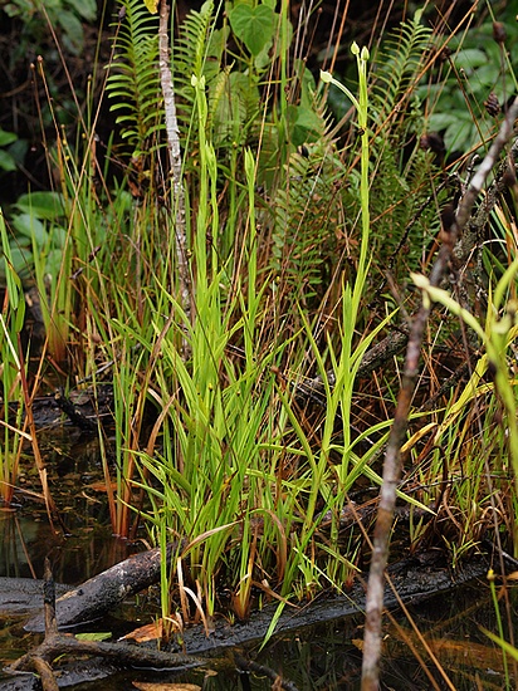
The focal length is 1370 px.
How far back from the lens is the fallen log @ (106,589) (meters)? Just the number.
2.04
Find the difference in distance from the camera, the fern frond @ (399,65) versus the dark wet log @ (333,608). Answer in meters. Just the number.
0.78
Let me know the depth of the spot at (258,10). Answer in meters. Just the number.
2.51
Based on this photo, what's the distance between the fern frond @ (399,65) and the dark wet log @ (333,608) (meters)? Just the number.
1.27
Give the depth of the spot at (67,371) relative to the camera. Answer in meters. Just the number.
3.09
How far is the spot at (223,126) from where the picture was taken (meters)? Just the number.
2.88
